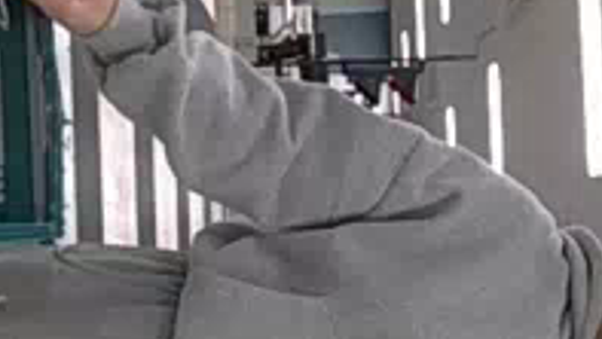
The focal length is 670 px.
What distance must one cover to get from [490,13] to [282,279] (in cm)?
648.0

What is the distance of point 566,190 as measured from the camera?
4.696m

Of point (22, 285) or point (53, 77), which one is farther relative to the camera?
point (22, 285)

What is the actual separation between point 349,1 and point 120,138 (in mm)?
7246

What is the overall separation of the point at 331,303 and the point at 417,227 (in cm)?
11.8

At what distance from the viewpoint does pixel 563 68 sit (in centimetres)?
473.0

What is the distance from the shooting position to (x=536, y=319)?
2.264ft

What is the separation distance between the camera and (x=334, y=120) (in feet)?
2.271

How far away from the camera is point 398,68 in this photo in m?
6.636

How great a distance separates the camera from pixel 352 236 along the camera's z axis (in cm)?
67.6

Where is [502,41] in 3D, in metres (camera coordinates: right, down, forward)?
(1.809, -1.149, 6.245)

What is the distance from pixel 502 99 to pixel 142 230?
385.5 centimetres

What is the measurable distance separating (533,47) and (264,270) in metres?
5.163

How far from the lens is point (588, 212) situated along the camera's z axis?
4290 mm

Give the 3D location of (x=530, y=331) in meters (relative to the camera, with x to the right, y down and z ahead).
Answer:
(0.234, 0.168, 0.686)

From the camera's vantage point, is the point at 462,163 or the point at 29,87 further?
the point at 462,163

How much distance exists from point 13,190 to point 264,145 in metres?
0.260

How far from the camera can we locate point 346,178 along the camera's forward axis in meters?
0.682

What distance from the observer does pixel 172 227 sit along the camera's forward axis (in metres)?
4.480

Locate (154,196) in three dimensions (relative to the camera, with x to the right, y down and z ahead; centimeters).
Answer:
(-91.3, 17.4, 405.9)
